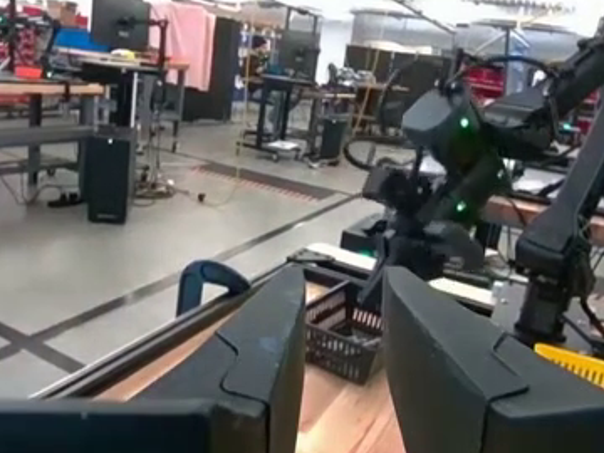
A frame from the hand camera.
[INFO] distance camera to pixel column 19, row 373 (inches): 79.3
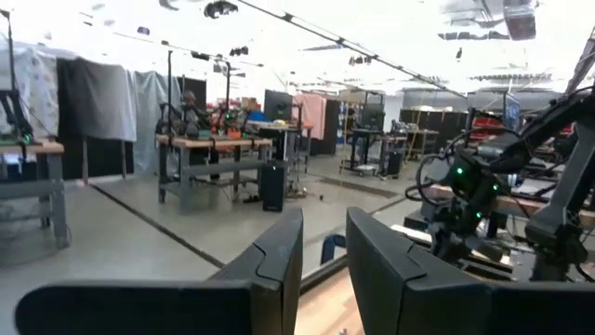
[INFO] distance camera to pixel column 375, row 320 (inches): 2.9
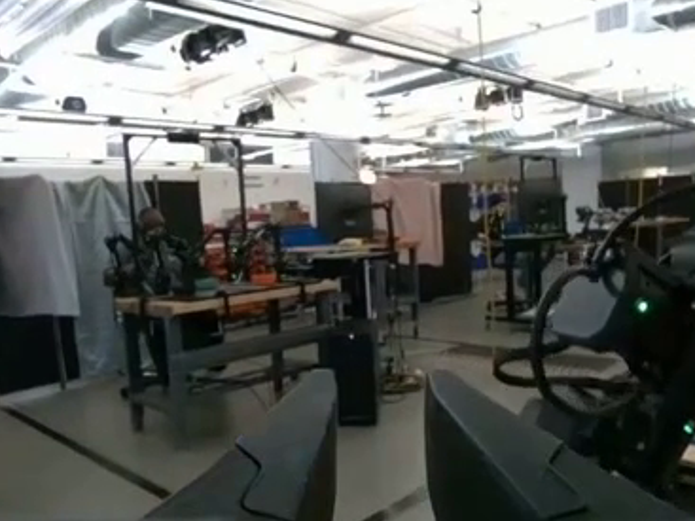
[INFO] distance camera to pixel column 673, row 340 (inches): 16.1
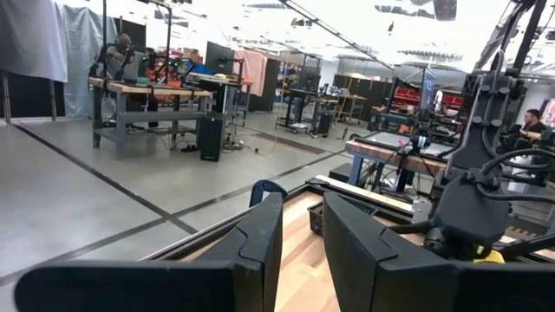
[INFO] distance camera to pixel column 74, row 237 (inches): 73.9
